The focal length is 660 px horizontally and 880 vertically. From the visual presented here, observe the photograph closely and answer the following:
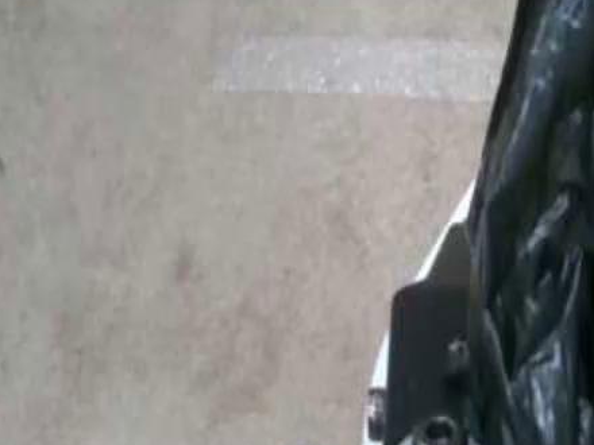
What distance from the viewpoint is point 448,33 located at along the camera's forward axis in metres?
0.527

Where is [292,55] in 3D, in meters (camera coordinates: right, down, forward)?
(-0.001, -0.103, 0.560)

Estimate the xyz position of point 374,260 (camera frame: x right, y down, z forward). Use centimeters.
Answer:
(5.6, 2.0, 45.9)

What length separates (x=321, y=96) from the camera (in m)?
0.534

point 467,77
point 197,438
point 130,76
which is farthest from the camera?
point 130,76

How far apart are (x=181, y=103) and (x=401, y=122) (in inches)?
7.34

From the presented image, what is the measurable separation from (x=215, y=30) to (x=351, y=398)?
29.1 cm

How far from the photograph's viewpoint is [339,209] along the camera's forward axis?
0.485 m

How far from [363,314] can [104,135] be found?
10.21 inches

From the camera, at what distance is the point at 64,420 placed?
1.559 ft

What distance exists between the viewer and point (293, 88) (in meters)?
0.545

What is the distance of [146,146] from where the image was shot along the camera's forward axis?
1.833 ft

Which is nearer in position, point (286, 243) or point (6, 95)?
point (286, 243)

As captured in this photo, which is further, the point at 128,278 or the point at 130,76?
the point at 130,76

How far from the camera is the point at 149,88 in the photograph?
0.585 metres

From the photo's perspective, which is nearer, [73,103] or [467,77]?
[467,77]

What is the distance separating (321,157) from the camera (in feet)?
1.672

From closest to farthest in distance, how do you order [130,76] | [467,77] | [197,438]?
[197,438] → [467,77] → [130,76]

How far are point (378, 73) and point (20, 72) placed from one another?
32.3 cm

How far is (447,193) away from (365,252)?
0.221 ft

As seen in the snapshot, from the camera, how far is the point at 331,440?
0.416 metres

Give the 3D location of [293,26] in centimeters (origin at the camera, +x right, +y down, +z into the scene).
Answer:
(0.0, -12.5, 57.4)

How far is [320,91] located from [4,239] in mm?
263
